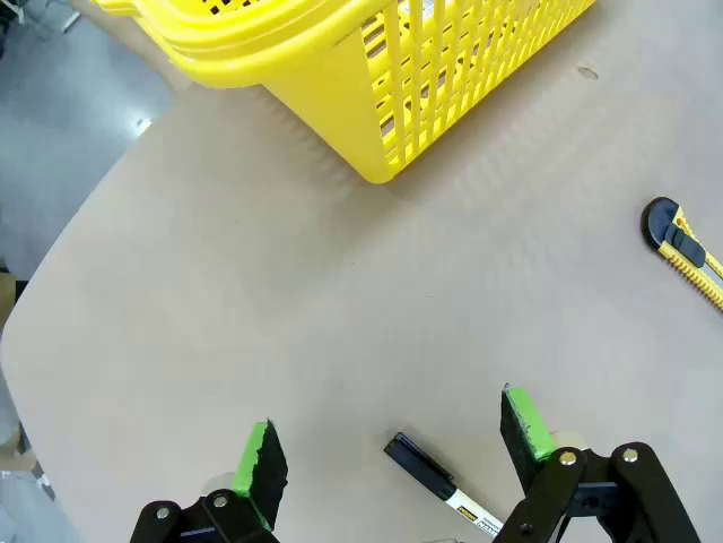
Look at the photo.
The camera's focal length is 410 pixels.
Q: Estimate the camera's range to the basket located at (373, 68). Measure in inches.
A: 5.4 in
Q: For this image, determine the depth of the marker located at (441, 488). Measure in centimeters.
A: 21.6 cm
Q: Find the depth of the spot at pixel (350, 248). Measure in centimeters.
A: 25.8 cm
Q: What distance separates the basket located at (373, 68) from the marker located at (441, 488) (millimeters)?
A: 221 mm
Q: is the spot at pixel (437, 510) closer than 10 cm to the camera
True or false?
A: False
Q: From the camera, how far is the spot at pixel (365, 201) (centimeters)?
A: 26.1 cm
